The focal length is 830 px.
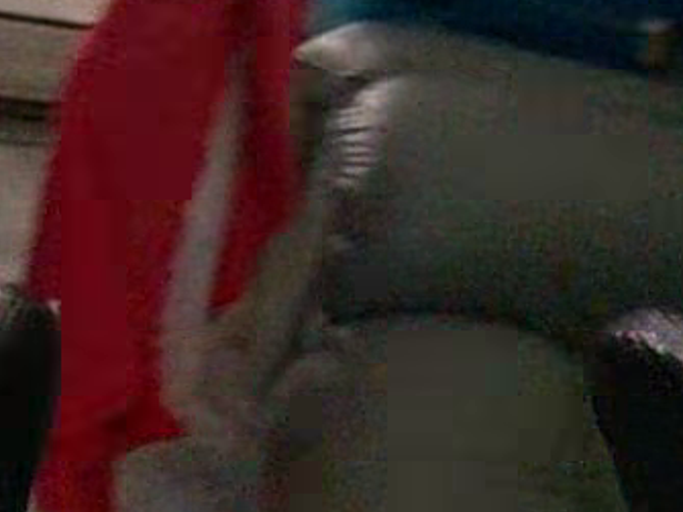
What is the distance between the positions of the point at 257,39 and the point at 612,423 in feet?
1.595

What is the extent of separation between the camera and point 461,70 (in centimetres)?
81.7

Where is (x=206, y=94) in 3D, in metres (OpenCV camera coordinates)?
(-0.087, -0.104, 0.531)

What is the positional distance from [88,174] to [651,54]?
2.818 feet

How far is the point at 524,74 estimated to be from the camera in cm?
83.6

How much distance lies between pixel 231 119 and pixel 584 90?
425 mm

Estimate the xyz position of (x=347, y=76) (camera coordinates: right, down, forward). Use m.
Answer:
(0.005, -0.190, 0.892)

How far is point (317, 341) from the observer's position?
2.376ft

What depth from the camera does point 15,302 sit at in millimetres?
87

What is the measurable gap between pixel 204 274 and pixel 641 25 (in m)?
0.709

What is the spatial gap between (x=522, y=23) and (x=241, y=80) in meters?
0.570

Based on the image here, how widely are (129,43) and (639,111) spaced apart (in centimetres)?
57.8

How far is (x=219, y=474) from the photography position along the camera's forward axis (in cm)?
105.6

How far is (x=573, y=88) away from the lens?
0.845 metres

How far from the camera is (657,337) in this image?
0.303 ft

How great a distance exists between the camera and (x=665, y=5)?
105.9 cm

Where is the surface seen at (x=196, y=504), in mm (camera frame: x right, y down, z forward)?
(-181, 311, 1008)

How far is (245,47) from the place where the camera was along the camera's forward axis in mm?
553
